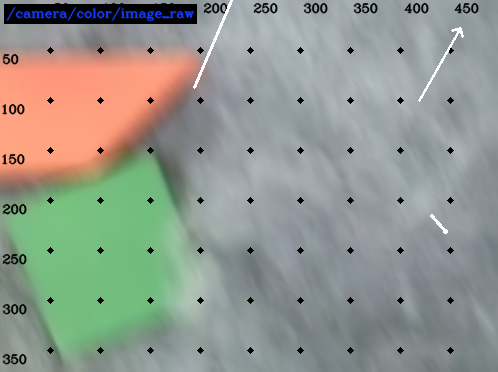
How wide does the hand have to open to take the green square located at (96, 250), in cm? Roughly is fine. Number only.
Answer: 3
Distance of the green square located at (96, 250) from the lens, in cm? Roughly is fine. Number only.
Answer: 16
